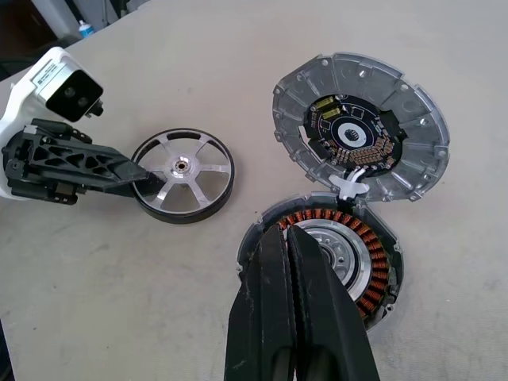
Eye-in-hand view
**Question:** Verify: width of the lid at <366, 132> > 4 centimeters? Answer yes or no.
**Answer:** Yes

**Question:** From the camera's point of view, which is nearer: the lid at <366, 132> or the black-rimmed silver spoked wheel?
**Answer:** The lid

